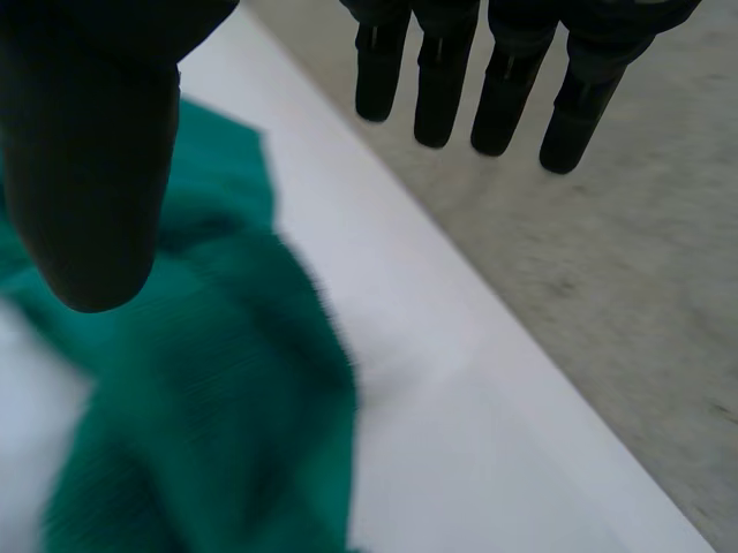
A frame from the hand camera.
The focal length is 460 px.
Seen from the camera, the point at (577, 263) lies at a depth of 0.551 meters.
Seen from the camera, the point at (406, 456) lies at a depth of 0.296 meters.
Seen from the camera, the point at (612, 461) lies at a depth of 0.489 meters.
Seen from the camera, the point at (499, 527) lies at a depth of 0.303 meters.
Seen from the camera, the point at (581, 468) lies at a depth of 0.430 meters.
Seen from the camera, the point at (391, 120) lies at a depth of 0.674 meters.
